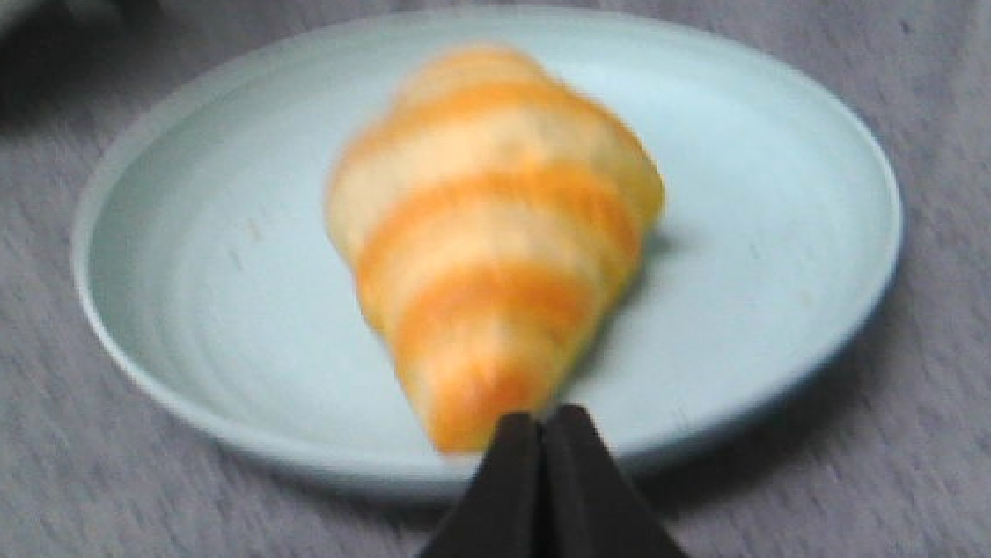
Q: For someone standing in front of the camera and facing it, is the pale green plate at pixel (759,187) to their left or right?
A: left
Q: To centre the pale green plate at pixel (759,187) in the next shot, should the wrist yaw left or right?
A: right
